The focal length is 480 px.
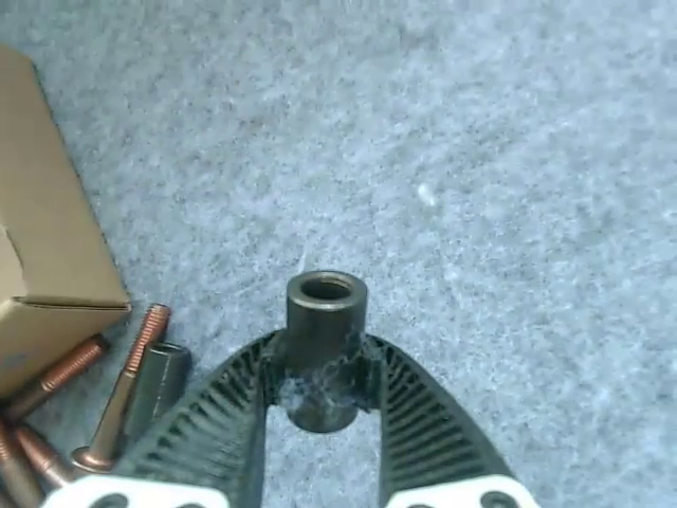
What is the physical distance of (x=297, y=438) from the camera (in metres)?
0.179

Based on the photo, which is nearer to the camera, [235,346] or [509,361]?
[509,361]

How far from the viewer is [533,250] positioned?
164 mm

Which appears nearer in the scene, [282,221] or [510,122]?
[510,122]

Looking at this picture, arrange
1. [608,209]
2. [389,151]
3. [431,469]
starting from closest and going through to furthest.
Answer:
[431,469] < [608,209] < [389,151]

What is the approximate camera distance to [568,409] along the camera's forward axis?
0.155 m

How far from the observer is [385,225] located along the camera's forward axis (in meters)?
0.180

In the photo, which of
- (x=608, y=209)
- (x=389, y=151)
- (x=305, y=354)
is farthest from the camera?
(x=389, y=151)

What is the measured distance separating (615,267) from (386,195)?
0.081 meters

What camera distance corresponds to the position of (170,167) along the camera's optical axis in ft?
0.694

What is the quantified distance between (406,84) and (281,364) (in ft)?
0.401

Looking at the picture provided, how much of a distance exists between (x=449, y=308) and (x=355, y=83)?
9.6cm

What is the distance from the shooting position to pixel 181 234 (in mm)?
205

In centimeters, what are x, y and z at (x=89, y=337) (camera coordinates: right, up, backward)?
(-11.3, -3.6, -20.6)

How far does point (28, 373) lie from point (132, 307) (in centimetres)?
5.2

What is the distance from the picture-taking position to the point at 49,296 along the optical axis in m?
0.165

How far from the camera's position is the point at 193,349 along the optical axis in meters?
0.197

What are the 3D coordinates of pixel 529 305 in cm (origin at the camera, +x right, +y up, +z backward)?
(6.0, -1.7, -16.2)

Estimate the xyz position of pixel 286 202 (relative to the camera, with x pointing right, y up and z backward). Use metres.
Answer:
(-0.026, 0.021, -0.193)

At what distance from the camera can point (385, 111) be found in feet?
0.608

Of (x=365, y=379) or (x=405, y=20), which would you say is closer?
(x=365, y=379)

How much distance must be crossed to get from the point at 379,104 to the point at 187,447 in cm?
14.3

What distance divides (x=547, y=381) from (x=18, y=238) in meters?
0.187
